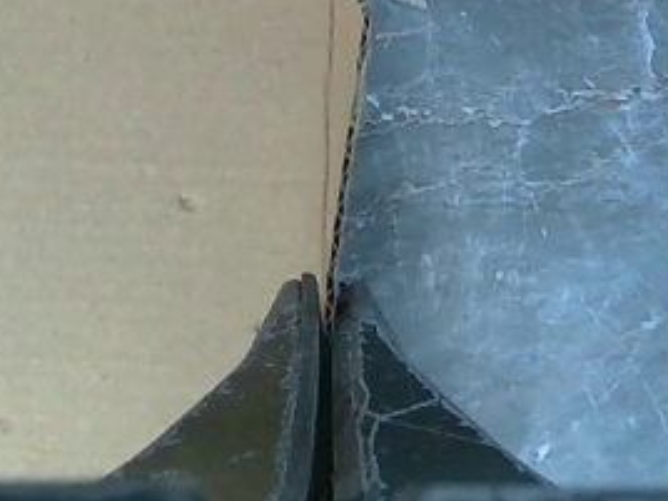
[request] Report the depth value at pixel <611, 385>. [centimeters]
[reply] 25.7
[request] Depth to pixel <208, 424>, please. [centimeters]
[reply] 9.2
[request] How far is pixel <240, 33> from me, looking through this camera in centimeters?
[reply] 22.9
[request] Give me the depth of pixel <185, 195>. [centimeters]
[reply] 23.9
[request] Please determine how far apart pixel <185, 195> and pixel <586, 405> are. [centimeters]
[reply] 11.8
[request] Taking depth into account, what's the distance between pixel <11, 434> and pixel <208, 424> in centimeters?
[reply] 17.3
